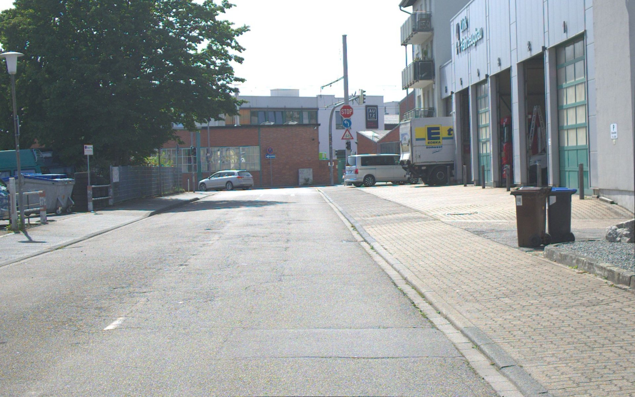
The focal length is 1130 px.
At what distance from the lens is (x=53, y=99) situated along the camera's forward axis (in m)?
50.6

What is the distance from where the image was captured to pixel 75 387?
26.2 feet

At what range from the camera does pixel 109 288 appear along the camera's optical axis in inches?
570

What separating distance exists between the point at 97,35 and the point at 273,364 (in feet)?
146

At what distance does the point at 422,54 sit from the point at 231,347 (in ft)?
186

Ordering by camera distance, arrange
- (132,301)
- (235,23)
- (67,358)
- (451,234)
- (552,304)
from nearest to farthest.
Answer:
(67,358) → (552,304) → (132,301) → (451,234) → (235,23)

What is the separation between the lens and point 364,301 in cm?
1278

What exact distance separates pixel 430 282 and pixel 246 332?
4.19 metres

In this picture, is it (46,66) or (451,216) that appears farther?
(46,66)

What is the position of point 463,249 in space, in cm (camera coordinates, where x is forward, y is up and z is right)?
(1827, -88, 239)

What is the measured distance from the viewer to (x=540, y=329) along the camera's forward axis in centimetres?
1005

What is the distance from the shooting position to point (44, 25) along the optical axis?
160 feet

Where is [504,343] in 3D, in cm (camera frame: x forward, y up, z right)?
(943, -123, 157)

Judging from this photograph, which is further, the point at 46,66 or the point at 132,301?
the point at 46,66

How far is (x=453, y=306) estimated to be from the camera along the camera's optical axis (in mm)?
11996

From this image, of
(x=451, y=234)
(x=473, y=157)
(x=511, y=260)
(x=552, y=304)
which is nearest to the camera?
(x=552, y=304)

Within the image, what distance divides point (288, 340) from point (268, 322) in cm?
130

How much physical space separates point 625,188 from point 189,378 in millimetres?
23567

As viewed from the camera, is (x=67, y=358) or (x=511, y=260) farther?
(x=511, y=260)

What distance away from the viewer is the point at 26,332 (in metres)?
10.7

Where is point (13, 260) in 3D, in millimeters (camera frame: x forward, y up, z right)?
(19711, -1148, -5249)

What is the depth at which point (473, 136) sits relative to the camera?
2339 inches

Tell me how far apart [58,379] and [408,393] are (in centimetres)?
261
